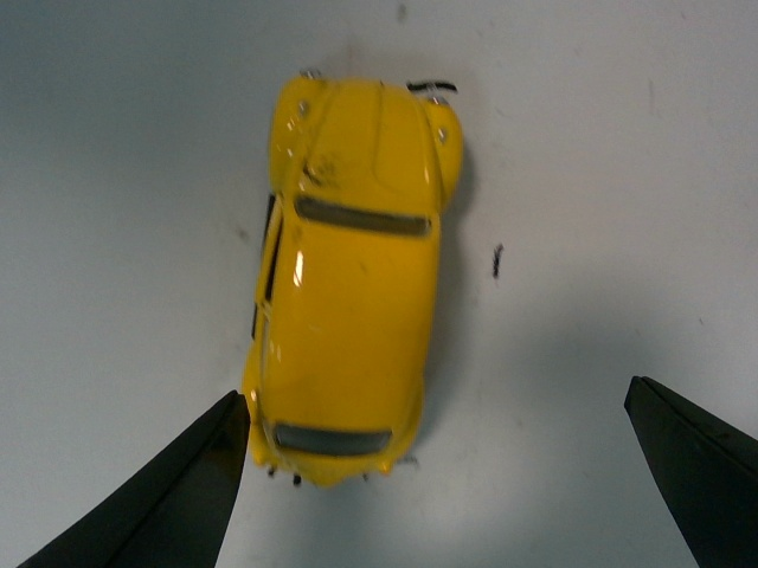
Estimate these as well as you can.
[request] What's the z-distance of the car from the camera? Give it in inches. Just the number.
[reply] 4.1
[request] Looking at this picture, how long is the car? Give it in inches. Just the number.
[reply] 3.8
[request] The car width? Give it in inches. Just the number.
[reply] 1.6
